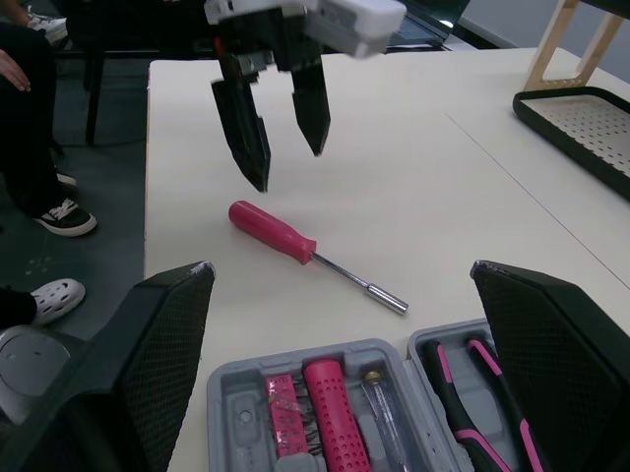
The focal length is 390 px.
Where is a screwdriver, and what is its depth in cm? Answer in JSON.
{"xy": [248, 216], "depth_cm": 33.2}
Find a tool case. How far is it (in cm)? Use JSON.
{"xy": [563, 353], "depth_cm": 6.7}
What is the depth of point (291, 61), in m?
0.239
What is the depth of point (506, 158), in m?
0.453
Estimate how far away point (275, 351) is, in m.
0.264
